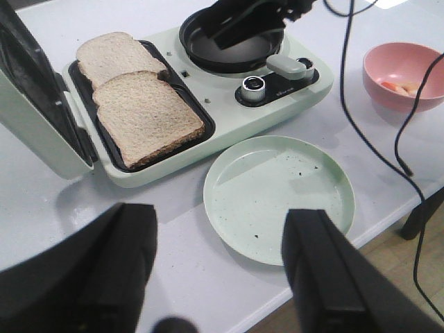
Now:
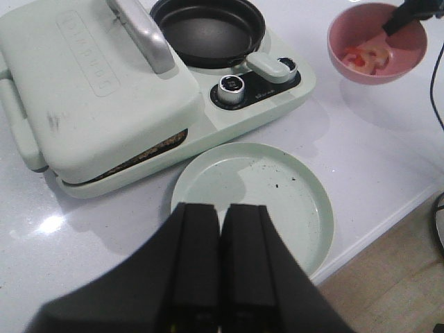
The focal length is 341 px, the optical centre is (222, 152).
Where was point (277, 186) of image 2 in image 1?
[300, 174]
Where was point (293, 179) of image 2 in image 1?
[316, 167]
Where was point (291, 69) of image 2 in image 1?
[308, 67]
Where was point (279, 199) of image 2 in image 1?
[302, 185]
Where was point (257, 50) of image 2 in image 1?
[277, 53]
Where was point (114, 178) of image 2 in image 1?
[153, 169]
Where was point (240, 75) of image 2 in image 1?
[262, 77]
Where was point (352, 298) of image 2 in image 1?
hidden
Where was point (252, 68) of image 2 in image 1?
[272, 69]
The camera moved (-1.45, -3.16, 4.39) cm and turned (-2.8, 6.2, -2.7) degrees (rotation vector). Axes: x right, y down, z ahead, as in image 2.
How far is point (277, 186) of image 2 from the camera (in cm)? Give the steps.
Match in image 1: (300, 174)
Lens distortion: small
With the camera's turn undone = (300, 174) rotated by (2.8, -6.2, 2.7) degrees = (261, 160)
Shift in y = 160 − 186 = -26 px
Pixels from centre = 160 − 152 = 8 px
Depth = (focal length × move down − pixels from centre × move ahead) ÷ shift = (341 × (-3.16) − 8 × 4.39) ÷ (-26) = (-1077.56 − 35.12) ÷ (-26) = -1112.68 ÷ (-26) = 42.8 cm
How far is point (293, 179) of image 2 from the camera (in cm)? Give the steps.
Match in image 1: (316, 167)
Lens distortion: small
With the camera's turn undone = (316, 167) rotated by (2.8, -6.2, 2.7) degrees = (277, 154)
Shift in y = 154 − 179 = -25 px
Pixels from centre = 154 − 152 = 2 px
Depth = (focal length × move down − pixels from centre × move ahead) ÷ shift = (341 × (-3.16) − 2 × 4.39) ÷ (-25) = (-1077.56 − 8.78) ÷ (-25) = -1086.34 ÷ (-25) = 43.5 cm
